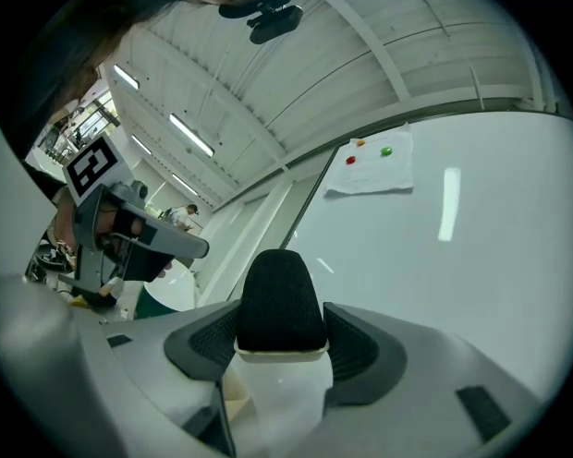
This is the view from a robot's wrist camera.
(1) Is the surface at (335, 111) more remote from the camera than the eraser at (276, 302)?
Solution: Yes
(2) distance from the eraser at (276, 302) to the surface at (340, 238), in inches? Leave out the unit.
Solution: 6.7
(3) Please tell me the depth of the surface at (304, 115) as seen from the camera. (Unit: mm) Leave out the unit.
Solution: 1396
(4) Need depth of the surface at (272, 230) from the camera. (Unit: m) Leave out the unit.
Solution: 1.609
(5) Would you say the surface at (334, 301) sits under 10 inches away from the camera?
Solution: Yes
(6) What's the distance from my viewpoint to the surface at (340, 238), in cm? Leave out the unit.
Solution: 22.6
